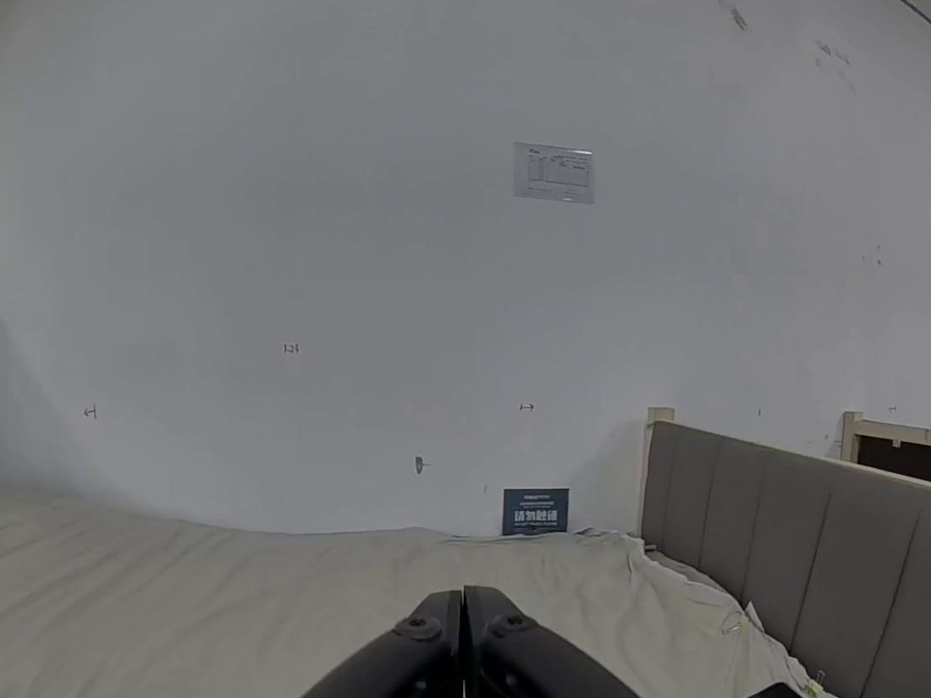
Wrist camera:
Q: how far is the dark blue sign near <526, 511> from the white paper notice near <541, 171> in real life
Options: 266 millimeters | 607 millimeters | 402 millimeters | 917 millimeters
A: 917 millimeters
